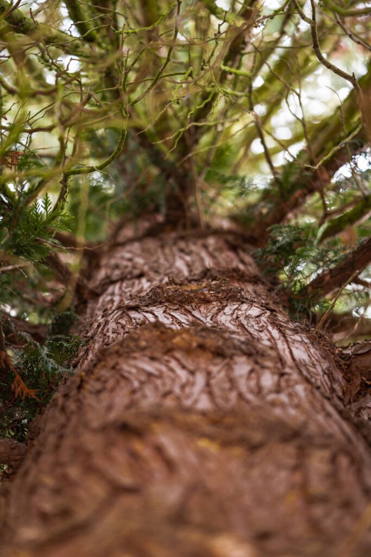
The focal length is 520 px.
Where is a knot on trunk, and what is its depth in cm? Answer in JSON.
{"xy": [189, 293], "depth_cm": 100.9}
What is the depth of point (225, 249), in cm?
135.1
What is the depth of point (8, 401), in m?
0.94
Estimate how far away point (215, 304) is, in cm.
98.4
